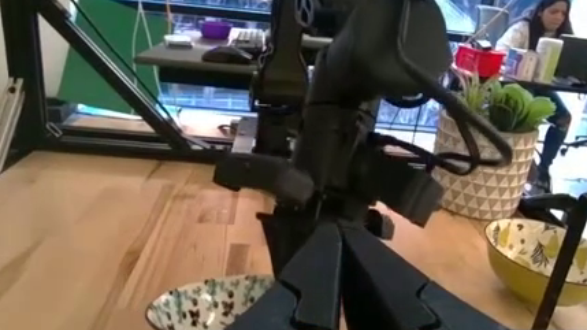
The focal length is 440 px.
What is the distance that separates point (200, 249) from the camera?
0.47 metres

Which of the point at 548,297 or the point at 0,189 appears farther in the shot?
the point at 0,189

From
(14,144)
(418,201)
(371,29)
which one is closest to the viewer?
(371,29)

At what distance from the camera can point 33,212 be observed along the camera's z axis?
0.51 metres

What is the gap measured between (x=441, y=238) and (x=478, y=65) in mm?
1871

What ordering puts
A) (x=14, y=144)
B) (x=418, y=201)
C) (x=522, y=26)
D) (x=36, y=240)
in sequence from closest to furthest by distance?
(x=418, y=201) < (x=36, y=240) < (x=14, y=144) < (x=522, y=26)

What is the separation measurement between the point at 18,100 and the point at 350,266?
0.67 metres

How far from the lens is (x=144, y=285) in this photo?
40.9 centimetres

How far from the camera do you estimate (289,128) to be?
693mm

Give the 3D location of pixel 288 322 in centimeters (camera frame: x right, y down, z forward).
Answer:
(-0.1, 2.1, 6.0)

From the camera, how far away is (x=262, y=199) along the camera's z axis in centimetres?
60.3

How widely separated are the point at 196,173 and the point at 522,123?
1.495 ft

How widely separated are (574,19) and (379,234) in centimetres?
381.4

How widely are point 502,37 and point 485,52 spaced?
2.279ft

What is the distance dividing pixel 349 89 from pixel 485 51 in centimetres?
216.0

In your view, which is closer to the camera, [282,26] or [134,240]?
[134,240]

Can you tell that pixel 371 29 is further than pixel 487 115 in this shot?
No

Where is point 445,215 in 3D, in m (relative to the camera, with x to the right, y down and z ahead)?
(0.211, 0.070, 0.609)

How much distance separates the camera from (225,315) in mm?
352

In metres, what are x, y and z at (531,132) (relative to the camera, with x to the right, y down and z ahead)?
(0.314, -0.043, 0.575)

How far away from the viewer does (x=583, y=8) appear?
3.31m

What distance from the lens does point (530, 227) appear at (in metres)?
0.49

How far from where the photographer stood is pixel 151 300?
392mm
